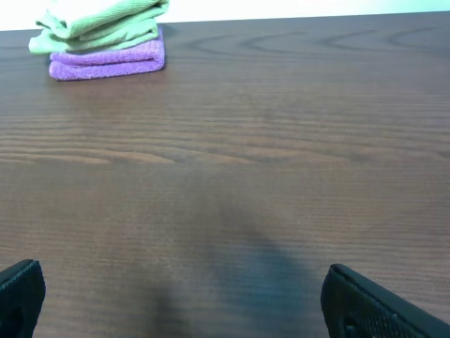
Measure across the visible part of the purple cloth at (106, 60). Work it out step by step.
True size ≈ 15.4 cm
Edges: (50, 74), (163, 47)
Size in pixels = √((163 - 50)² + (74 - 47)²) = 116 px
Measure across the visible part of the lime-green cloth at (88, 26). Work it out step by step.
True size ≈ 15.0 cm
Edges: (43, 26), (156, 26)
Size in pixels = 156 - 43 = 113 px
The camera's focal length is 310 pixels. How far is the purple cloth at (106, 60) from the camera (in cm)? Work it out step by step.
Distance from the camera = focal length · true size / size in pixels = 310 · 15.4 / 116 = 41.2 cm
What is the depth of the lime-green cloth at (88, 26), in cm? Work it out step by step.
Distance from the camera = focal length · true size / size in pixels = 310 · 15.0 / 113 = 41.2 cm
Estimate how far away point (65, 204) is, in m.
0.260
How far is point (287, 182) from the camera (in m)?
0.261
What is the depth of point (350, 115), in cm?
32.0
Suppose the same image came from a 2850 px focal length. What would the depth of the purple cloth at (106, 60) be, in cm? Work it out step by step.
Distance from the camera = focal length · true size / size in pixels = 2850 · 15.4 / 116 = 378.4 cm
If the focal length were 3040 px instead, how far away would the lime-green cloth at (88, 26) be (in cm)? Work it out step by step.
Distance from the camera = focal length · true size / size in pixels = 3040 · 15.0 / 113 = 403.5 cm
